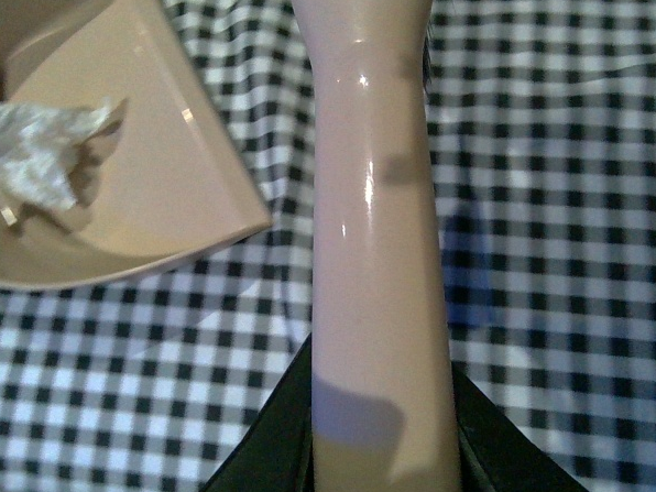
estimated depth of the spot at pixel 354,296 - 75 mm
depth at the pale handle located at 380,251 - 77 mm
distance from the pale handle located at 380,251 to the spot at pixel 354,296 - 9 mm
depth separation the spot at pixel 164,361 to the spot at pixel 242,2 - 48 mm
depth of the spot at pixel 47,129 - 267 mm
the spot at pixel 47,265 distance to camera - 256 mm
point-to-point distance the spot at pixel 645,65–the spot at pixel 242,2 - 256 mm
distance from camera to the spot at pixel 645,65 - 261 mm
